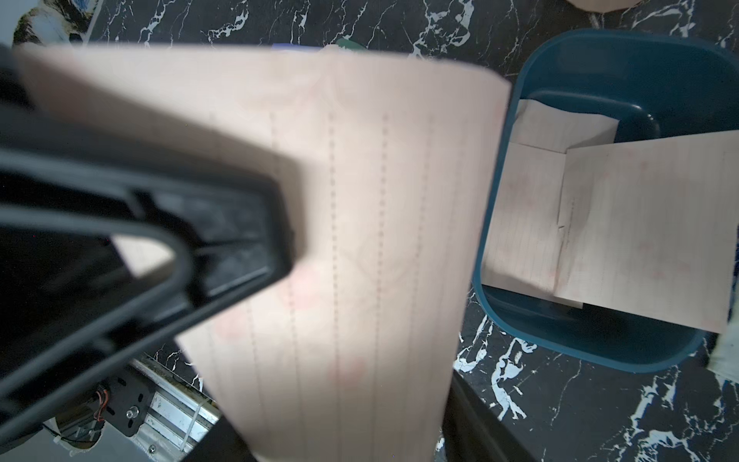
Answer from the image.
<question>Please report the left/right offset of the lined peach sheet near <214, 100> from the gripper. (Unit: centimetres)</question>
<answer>left 2.3 centimetres</answer>
